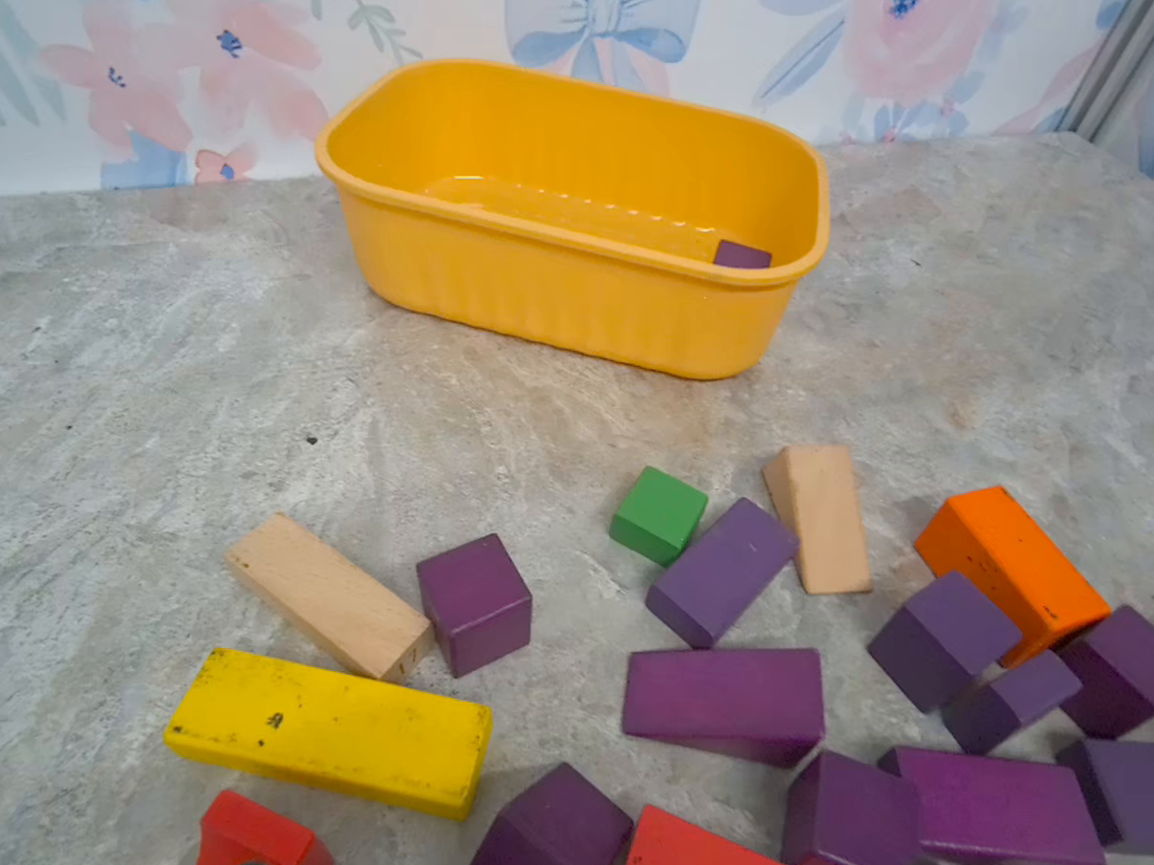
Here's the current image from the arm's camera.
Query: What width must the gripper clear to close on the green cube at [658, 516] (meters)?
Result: 0.03
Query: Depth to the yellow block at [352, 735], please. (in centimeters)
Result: 19
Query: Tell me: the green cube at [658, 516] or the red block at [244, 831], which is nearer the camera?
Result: red block
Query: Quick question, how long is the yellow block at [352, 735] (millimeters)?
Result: 91
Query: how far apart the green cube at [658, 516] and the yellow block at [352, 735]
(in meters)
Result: 0.13
